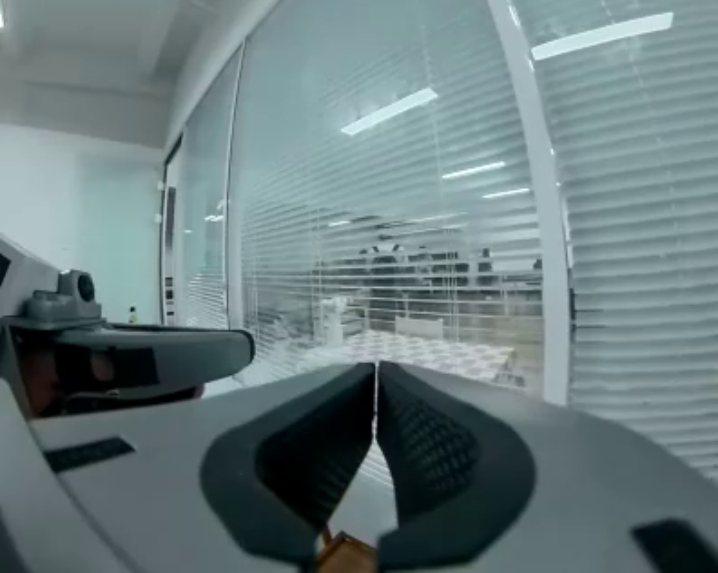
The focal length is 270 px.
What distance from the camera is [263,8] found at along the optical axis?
0.800m

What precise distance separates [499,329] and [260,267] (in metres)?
0.721

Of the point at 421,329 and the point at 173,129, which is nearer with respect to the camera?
the point at 421,329

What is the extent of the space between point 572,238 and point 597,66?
0.260m

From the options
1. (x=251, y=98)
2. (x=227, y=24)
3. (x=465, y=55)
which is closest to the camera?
(x=465, y=55)

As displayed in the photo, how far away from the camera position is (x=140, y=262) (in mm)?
2267

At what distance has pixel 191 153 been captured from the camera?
1441 mm

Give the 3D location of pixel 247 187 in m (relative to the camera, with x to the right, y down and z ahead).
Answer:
(-0.404, -0.338, 0.896)

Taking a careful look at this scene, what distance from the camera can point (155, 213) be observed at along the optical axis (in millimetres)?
2302

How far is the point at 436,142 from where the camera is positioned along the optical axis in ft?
1.378

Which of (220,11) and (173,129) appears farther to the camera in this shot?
(173,129)

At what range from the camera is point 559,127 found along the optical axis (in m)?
0.286

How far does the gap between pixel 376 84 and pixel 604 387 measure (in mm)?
686

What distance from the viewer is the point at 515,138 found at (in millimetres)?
329

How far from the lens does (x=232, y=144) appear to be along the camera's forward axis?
3.209 feet

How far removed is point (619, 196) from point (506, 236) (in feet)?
0.549

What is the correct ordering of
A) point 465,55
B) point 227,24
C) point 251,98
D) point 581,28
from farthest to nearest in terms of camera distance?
point 227,24, point 251,98, point 465,55, point 581,28

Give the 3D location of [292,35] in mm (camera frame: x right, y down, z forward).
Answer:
(-248, -842, 680)

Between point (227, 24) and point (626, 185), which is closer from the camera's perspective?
point (626, 185)

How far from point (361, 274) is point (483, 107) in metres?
0.393

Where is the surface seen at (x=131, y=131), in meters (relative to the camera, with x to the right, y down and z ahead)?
(-2.373, -1.433, 2.052)

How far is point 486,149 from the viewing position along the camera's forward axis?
14.33 inches

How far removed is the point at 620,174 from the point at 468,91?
0.905 ft
